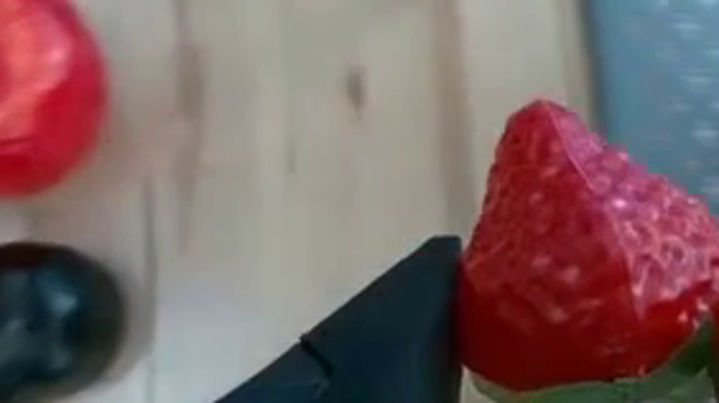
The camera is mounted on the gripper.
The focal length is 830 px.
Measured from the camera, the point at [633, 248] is nine centimetres away.
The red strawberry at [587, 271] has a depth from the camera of nine centimetres.
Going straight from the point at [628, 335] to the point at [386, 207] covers twenty-six centimetres.
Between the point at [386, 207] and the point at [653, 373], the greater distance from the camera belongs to the point at [386, 207].
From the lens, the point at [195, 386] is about thirty-three centimetres away.
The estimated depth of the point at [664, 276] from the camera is nine centimetres.
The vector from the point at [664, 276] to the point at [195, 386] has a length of twenty-seven centimetres.
